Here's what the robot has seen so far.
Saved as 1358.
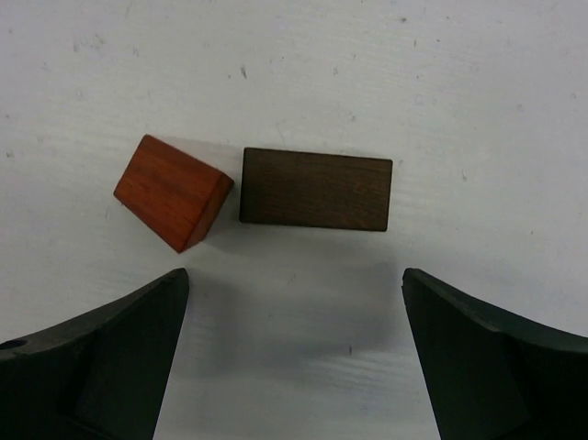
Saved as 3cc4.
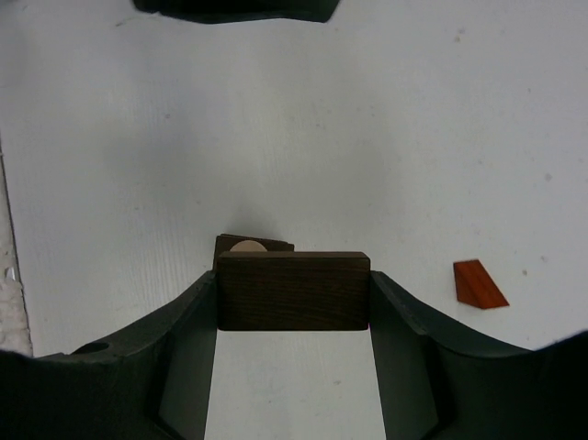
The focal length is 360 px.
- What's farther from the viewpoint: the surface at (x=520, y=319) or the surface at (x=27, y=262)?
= surface at (x=520, y=319)
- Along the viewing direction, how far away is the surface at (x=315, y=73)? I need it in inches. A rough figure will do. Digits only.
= 14
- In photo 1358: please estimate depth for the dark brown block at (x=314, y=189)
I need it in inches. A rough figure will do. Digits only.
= 6
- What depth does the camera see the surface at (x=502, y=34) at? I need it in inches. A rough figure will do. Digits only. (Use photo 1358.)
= 6
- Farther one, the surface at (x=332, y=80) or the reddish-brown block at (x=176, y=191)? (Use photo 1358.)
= surface at (x=332, y=80)
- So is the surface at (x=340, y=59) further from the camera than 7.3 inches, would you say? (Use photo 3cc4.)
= yes
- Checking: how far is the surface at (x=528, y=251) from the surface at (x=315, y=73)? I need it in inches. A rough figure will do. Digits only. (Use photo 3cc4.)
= 11
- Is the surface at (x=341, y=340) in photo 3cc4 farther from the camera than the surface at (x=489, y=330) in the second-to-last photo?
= yes
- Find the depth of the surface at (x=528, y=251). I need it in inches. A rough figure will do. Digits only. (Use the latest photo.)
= 15
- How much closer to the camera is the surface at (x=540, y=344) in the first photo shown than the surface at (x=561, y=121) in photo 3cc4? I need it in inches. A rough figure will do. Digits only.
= 13
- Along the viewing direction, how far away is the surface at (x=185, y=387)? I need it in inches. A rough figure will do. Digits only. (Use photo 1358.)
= 6
